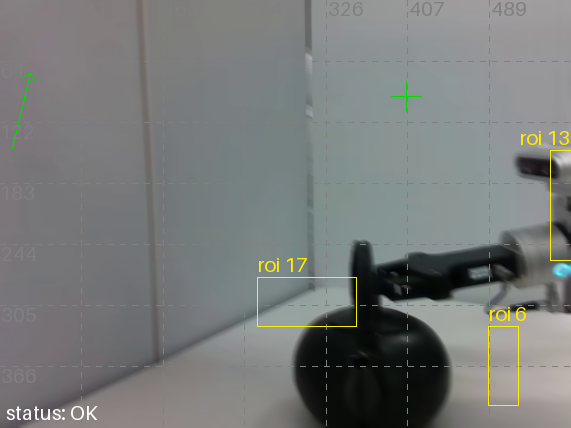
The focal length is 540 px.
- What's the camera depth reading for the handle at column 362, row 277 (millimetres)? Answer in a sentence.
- The distance between the lens and the handle at column 362, row 277 is 451 millimetres.
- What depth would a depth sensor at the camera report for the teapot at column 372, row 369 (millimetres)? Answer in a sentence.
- From the viewpoint of this photo, the teapot at column 372, row 369 is 410 millimetres away.
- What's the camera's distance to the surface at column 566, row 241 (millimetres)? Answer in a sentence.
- The camera is separated from the surface at column 566, row 241 by 486 millimetres.
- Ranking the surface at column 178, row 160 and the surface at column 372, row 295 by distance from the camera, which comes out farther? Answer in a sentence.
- Given the surface at column 178, row 160 and the surface at column 372, row 295, the farther one from the lens is the surface at column 178, row 160.
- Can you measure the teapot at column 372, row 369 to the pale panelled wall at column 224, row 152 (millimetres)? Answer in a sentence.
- A string stretched from the teapot at column 372, row 369 to the pale panelled wall at column 224, row 152 would measure 404 millimetres.
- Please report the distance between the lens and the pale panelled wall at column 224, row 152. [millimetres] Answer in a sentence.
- The photo places the pale panelled wall at column 224, row 152 at a depth of 728 millimetres.
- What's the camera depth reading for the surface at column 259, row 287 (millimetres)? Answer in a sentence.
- Measured from the camera, the surface at column 259, row 287 is 817 millimetres away.
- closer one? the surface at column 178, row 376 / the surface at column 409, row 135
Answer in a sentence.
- Of the surface at column 178, row 376 and the surface at column 409, row 135, the camera is closer to the surface at column 178, row 376.
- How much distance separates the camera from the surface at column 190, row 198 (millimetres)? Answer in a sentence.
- The photo places the surface at column 190, row 198 at a depth of 672 millimetres.
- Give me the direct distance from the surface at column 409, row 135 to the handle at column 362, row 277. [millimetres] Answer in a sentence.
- Measured in 3D, the distance from the surface at column 409, row 135 to the handle at column 362, row 277 is 472 millimetres.
